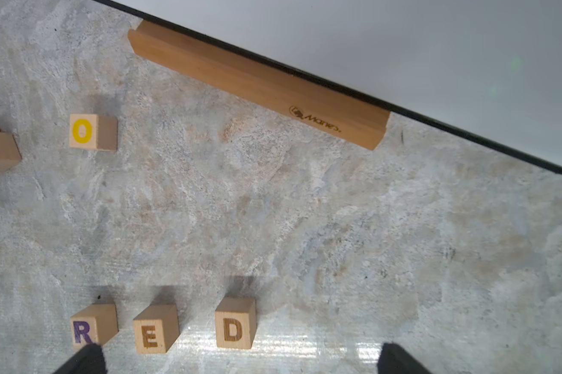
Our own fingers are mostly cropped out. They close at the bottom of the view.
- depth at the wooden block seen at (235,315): 239 mm
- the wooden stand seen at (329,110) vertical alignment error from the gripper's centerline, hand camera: 50 mm up
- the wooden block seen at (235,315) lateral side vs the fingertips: Left
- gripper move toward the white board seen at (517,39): 115 mm to the right, 89 mm up, 76 mm forward
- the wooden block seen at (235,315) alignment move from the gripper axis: 11 mm to the left, 102 mm down
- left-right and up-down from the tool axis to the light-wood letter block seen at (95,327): 143 mm to the left, 135 mm down
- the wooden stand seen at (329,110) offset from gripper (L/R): 52 mm to the right
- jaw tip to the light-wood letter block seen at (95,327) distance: 233 mm
